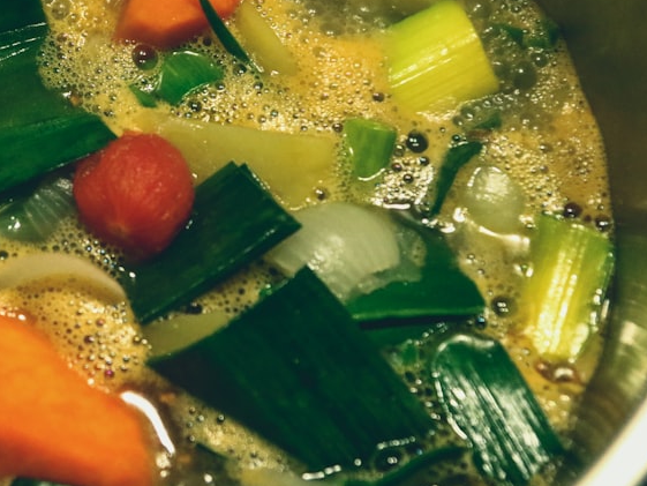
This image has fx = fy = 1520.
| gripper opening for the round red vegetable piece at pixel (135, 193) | 0.026 meters |
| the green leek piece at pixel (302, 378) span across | 0.033 meters |
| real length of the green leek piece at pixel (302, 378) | 0.061 meters |
